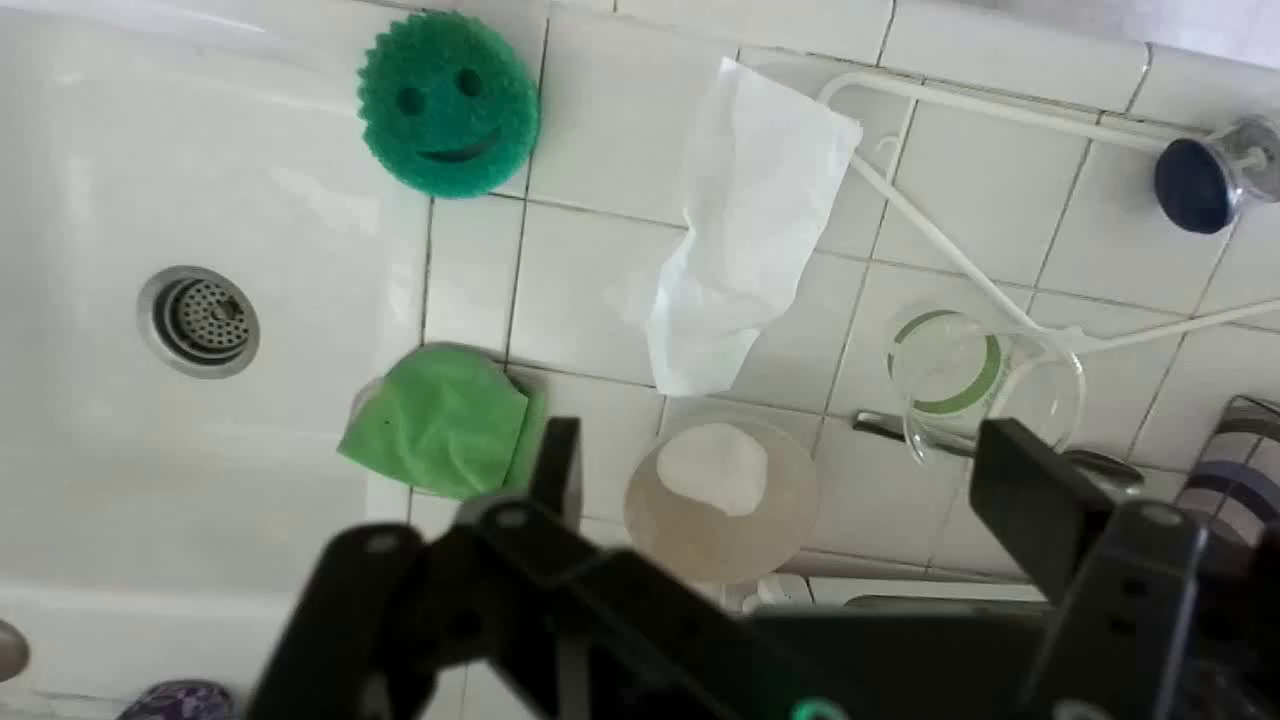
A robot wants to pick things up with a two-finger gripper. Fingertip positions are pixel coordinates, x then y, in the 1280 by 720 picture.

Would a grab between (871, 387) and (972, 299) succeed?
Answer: Yes

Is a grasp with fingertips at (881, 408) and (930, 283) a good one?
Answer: Yes

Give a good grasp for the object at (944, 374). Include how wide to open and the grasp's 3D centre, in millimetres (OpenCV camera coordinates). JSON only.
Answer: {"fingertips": [[873, 397], [978, 301]], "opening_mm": 90, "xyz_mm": [186, -7, 484]}

